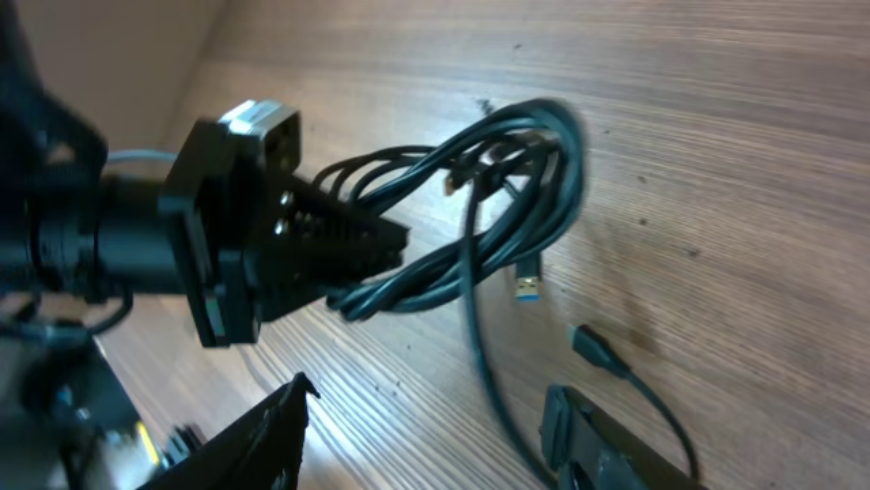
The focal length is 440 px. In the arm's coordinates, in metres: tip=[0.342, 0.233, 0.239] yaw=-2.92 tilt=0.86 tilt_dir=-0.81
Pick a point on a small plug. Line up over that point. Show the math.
Small plug: pixel (590, 345)
Going straight down, the gripper lands at: (616, 382)
Gap right in the picture ≈ -0.015 m
Gap up in the picture ≈ 0.025 m
Picture right, in the arm's axes = (cos(yaw), sin(yaw)) = (cos(-2.92), sin(-2.92)) = (-0.976, -0.220)
Picture up, in the arm's axes = (-sin(yaw), cos(yaw)) = (0.220, -0.976)
Move = gap right × picture right + gap up × picture up = -0.015 × (-0.976, -0.220) + 0.025 × (0.220, -0.976) = (0.020, -0.021) m
Target = tip + move = (0.342, 0.233) + (0.020, -0.021) = (0.362, 0.212) m
Distance to move = √(0.020² + (-0.021)²) = 0.029 m
Lined up already (within 0.02 m)? 0.029 ≥ 0.02, so no
